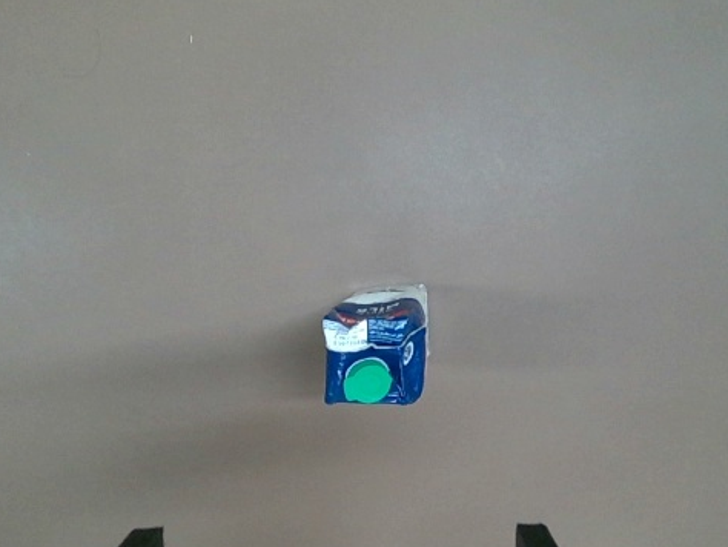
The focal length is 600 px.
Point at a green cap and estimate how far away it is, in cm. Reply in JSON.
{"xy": [367, 378], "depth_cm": 42.4}
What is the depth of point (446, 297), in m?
0.621
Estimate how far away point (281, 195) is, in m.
0.609
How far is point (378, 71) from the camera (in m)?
0.590
